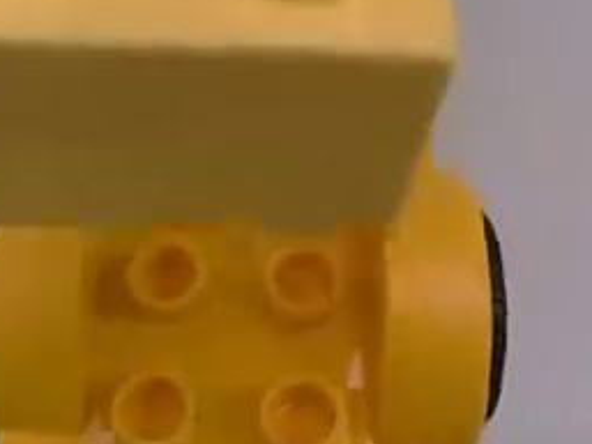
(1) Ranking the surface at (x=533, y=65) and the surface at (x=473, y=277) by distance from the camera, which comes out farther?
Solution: the surface at (x=533, y=65)
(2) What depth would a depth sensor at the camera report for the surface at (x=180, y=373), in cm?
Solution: ~9.8cm
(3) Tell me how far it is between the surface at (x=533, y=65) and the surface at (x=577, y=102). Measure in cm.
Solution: ~1.0cm
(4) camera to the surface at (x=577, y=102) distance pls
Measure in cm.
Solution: ~15.0cm
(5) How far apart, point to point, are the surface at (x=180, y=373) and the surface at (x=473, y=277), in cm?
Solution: ~3.3cm
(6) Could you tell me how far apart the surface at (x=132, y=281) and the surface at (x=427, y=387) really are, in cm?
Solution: ~3.3cm
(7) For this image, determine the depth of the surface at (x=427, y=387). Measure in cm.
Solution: ~9.6cm
